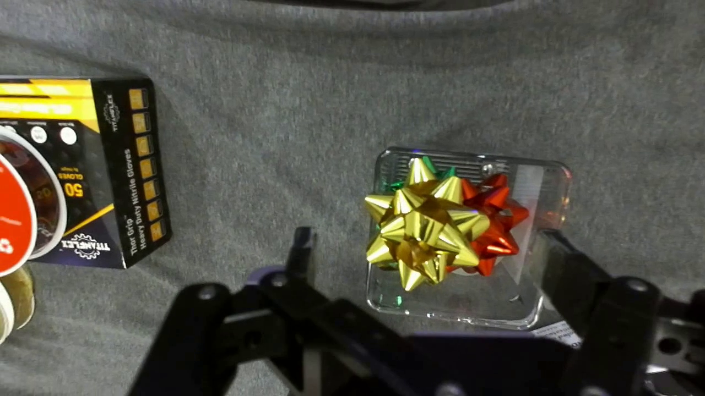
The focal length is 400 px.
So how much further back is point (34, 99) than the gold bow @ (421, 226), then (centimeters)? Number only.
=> 5.1
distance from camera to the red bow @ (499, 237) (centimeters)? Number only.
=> 23.4
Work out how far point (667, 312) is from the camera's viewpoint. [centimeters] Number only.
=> 11.0
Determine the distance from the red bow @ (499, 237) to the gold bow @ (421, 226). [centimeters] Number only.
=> 5.6
